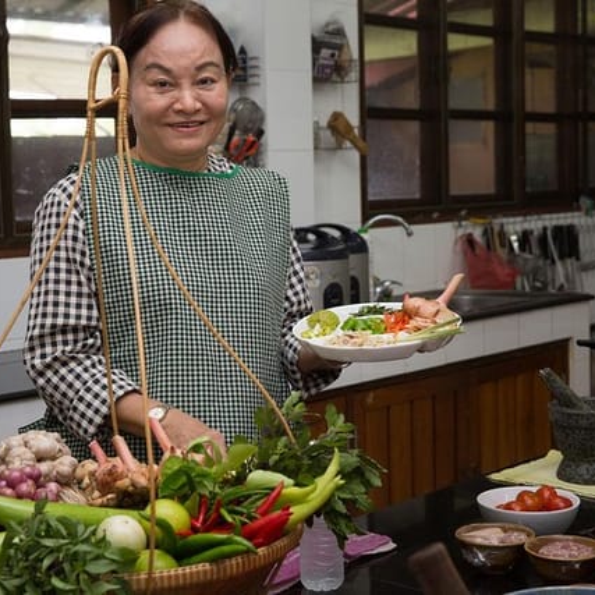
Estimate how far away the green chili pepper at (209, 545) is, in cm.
124.6
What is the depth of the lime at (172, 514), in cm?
128.0
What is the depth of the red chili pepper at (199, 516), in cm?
129.9
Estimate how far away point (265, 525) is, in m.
1.28
